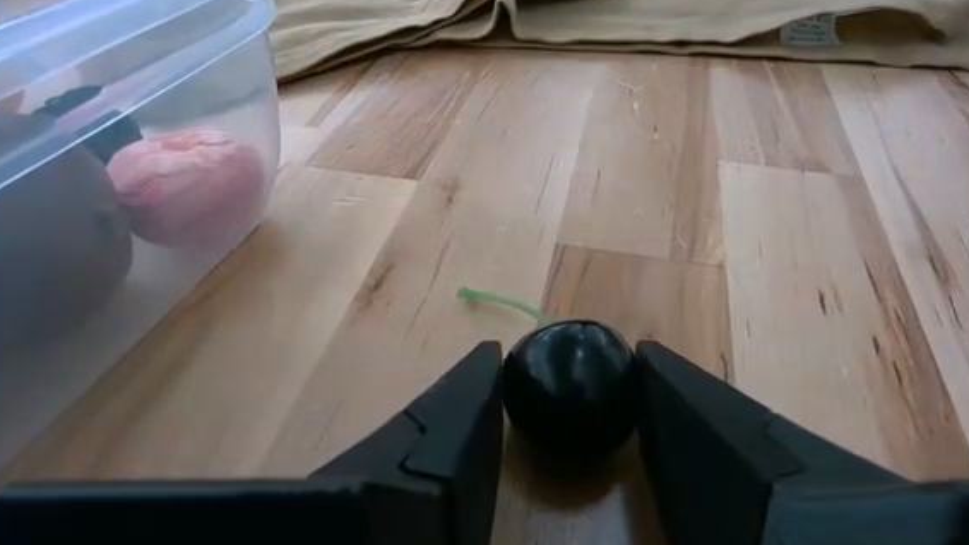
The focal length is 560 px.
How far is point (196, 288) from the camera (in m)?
0.131
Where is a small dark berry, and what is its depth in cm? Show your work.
Location: (569, 386)
Edges: (569, 321), (569, 463)
Apparent size = 463 - 321 = 142 px
Real size ~ 2.5 cm
Depth = focal length * real size / apparent size = 560 * 2.5 / 142 = 9.9 cm
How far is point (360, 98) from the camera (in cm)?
19.9
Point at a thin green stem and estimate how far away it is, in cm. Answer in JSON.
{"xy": [488, 297], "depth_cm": 13.1}
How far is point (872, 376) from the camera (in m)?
0.117
